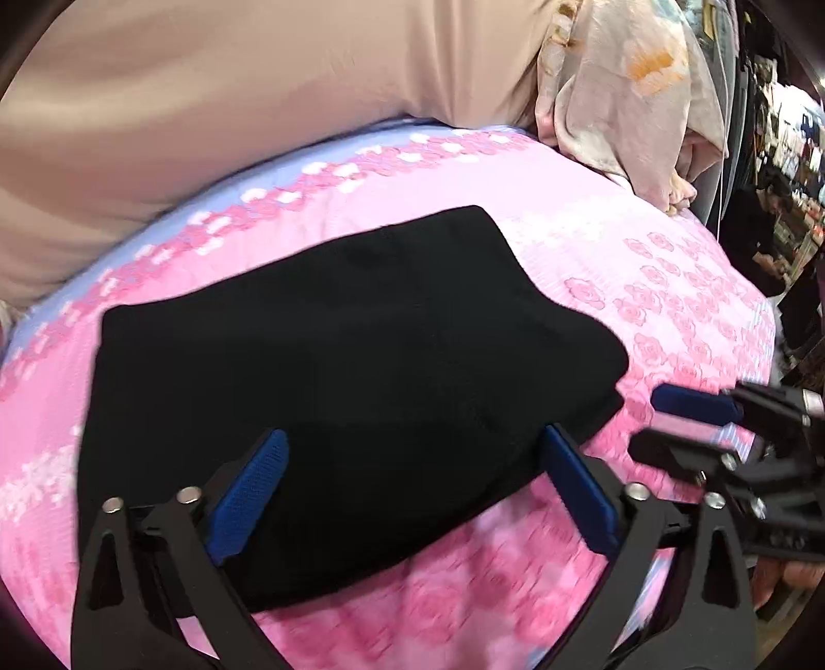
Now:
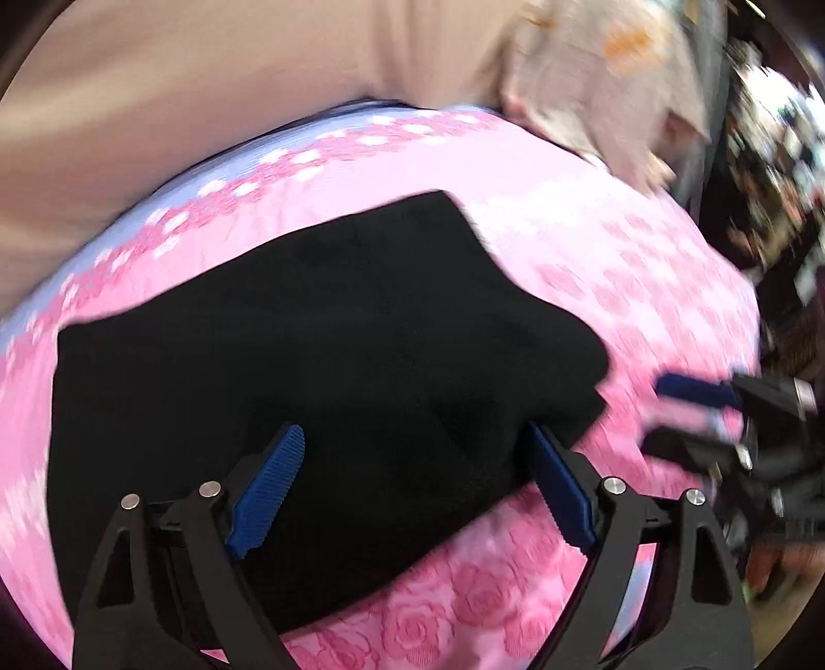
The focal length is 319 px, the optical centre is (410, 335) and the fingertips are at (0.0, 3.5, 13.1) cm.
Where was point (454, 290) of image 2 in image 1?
[487, 294]
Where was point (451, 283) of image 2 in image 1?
[485, 289]
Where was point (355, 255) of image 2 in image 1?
[393, 262]
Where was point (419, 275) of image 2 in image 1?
[458, 281]
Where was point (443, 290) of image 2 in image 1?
[478, 294]
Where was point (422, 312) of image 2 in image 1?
[459, 313]
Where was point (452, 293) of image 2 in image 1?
[486, 297]
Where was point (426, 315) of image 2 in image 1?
[462, 316]
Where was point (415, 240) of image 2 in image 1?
[454, 250]
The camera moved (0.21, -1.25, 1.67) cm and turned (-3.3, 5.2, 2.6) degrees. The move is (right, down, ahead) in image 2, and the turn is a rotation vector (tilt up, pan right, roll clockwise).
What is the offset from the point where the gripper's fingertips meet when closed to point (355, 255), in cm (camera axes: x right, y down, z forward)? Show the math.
Same point in image 1: (393, 262)
Lens distortion: too large to triangulate
Depth ≈ 16.4 cm
Right of the camera ≈ -2.9 cm
Down from the camera ≈ -4.3 cm
Offset = (right, down, depth) − fingertips = (-2.9, -4.3, 16.4) − (0.0, 3.5, 13.1) = (-2.9, -7.8, 3.3) cm
Is that point where the fingertips would close? no
